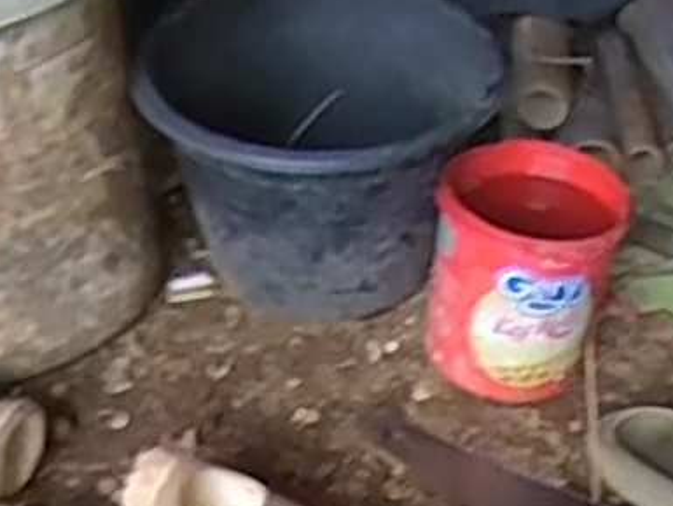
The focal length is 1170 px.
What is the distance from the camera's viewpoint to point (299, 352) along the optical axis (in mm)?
938

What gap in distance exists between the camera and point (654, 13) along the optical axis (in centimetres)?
115.9

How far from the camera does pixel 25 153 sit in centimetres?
81.7

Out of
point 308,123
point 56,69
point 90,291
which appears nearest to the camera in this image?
point 56,69

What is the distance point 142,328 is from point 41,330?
93mm

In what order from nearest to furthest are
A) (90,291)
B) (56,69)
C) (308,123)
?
(56,69)
(90,291)
(308,123)

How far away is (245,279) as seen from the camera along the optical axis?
0.951 metres

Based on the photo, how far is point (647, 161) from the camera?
1.090m

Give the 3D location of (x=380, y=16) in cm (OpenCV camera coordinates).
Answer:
(3.7, -19.6, 97.5)

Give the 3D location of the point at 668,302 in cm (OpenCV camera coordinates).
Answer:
(28.4, 4.2, 98.3)

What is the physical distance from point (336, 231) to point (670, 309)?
1.004 feet

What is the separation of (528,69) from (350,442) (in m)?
0.404

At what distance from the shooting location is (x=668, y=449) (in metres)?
0.837

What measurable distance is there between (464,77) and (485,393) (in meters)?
0.262

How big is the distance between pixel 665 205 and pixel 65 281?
1.723 feet

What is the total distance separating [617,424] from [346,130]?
366mm

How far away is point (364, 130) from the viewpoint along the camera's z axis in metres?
1.042

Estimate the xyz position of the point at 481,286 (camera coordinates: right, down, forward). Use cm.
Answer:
(10.6, 2.4, 85.1)

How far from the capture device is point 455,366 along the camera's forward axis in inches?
35.63

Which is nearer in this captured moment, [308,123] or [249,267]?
[249,267]

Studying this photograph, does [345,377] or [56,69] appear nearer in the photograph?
[56,69]

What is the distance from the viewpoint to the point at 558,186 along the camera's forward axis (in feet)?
2.983
